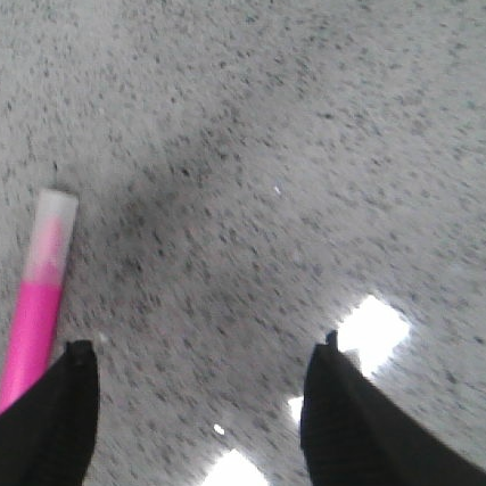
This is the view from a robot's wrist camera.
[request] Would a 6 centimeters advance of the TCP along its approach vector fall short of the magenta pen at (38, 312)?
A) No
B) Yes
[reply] B)
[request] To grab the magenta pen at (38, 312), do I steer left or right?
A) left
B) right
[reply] A)
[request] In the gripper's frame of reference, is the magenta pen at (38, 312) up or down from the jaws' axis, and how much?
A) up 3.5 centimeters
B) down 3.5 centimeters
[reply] B)
